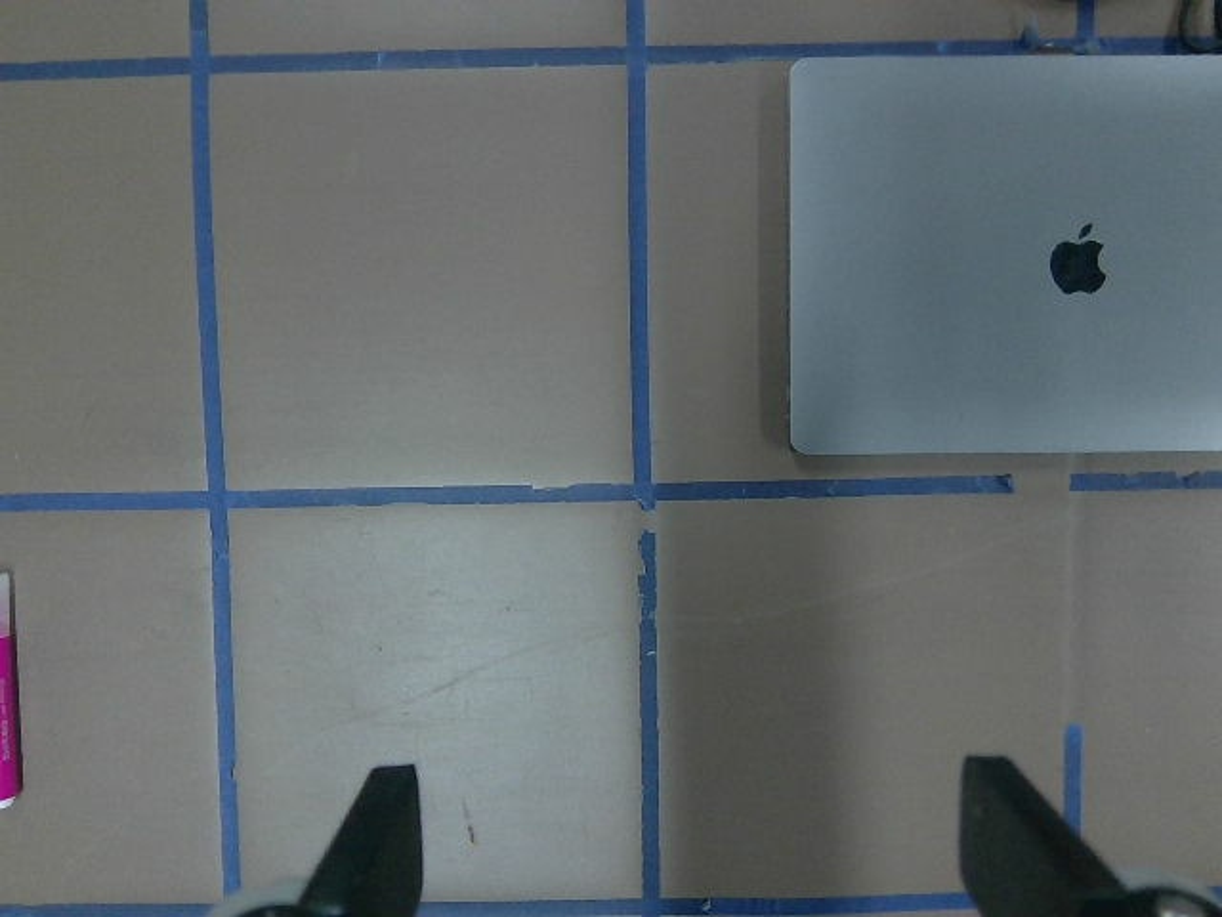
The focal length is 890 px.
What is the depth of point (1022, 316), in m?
0.481
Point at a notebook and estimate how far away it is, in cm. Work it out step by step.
Location: (1014, 251)
Edges: (1005, 56), (1005, 451)
Apparent span = 451 - 56 = 395 px
True span ≈ 21.2 cm
Depth = focal length × true span / apparent span = 890 × 21.2 / 395 = 47.8 cm
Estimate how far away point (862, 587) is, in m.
0.500
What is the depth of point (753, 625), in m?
0.502
